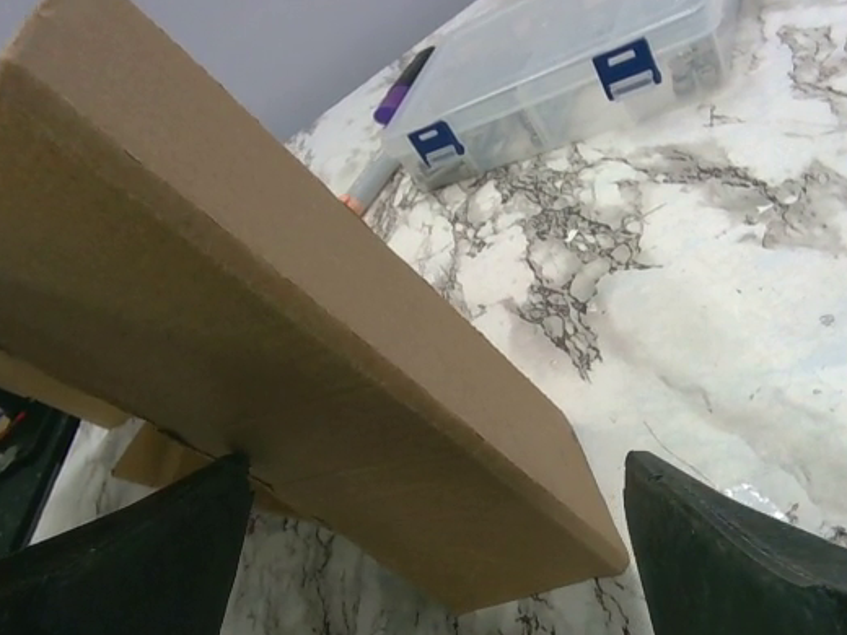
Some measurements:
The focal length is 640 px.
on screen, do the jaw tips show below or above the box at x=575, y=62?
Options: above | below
below
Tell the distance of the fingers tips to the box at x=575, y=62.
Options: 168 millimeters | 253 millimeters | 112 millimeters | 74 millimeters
253 millimeters
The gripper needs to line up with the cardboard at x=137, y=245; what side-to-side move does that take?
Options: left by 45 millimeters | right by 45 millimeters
left by 45 millimeters
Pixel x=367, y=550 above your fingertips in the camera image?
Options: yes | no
no
